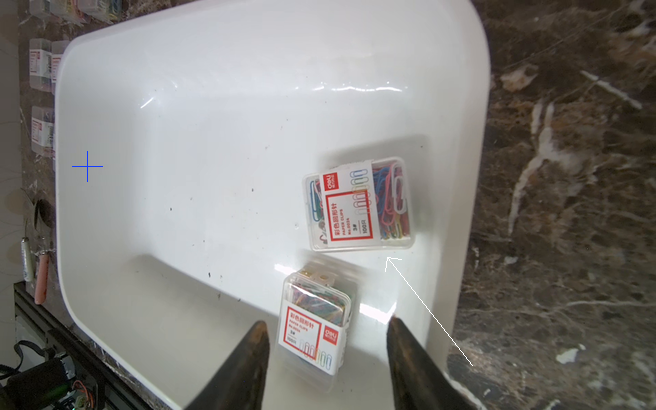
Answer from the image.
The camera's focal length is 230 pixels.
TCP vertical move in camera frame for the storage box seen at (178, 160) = up
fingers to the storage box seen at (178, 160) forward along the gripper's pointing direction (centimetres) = 17.5
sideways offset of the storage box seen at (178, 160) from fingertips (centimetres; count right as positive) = -16.2
